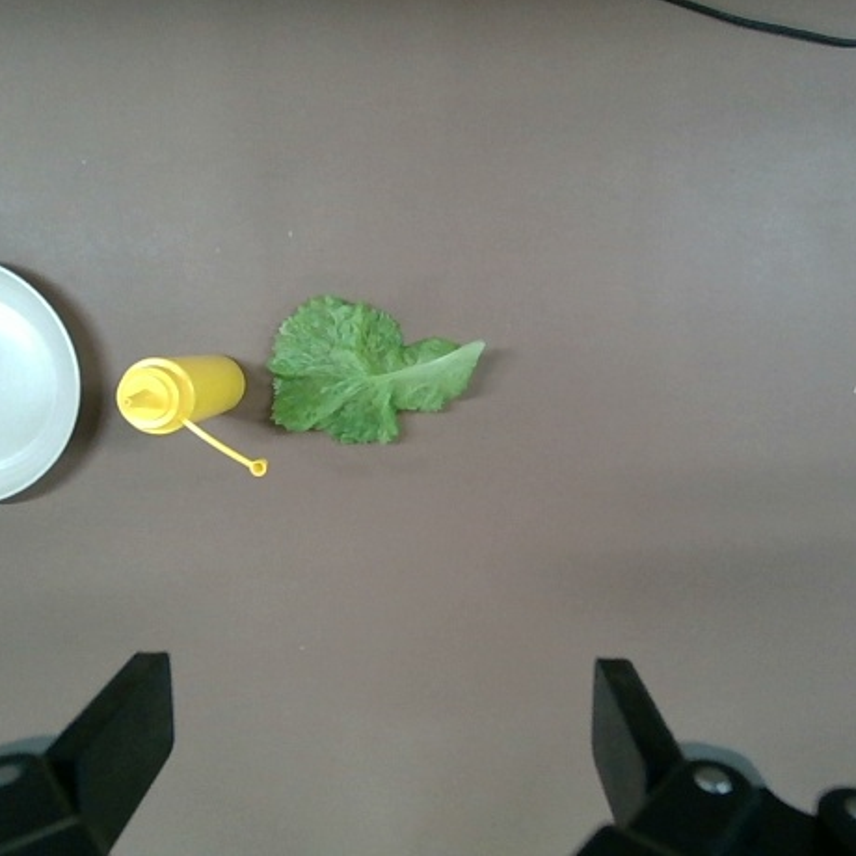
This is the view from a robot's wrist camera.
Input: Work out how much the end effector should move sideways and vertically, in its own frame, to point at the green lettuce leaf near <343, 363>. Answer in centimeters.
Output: Go 5.8 cm to the left and 5.1 cm up.
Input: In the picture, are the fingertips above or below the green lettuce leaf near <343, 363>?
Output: The fingertips appear below the green lettuce leaf near <343, 363> in the picture.
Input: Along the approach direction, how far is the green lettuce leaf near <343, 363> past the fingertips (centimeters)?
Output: Something like 40.7 cm.
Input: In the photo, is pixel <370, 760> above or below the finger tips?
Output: In the photo, pixel <370, 760> is below the finger tips.
